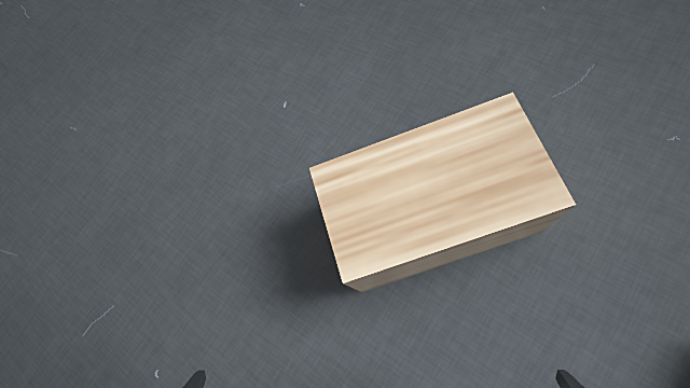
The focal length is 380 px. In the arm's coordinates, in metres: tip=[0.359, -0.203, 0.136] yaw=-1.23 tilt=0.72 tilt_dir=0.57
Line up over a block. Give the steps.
Block: pixel (438, 194)
Going straight down, the gripper lands at: (398, 355)
Error right in the picture ≈ 0.023 m
Error up in the picture ≈ 0.065 m
Picture right, in the arm's axes = (cos(yaw), sin(yaw)) = (cos(-1.23), sin(-1.23)) = (0.334, -0.942)
Picture up, in the arm's axes = (-sin(yaw), cos(yaw)) = (0.942, 0.334)
Move = error right · picture right + error up · picture up = 0.023 · (0.334, -0.942) + 0.065 · (0.942, 0.334) = (0.069, 0.000) m
New position = tip + move = (0.359, -0.203) + (0.069, 0.000) = (0.428, -0.203) m
Length of the move = √(0.069² + 0.000²) = 0.069 m
Lined up to begin with (within 0.02 m)? 0.069 ≥ 0.02, so no
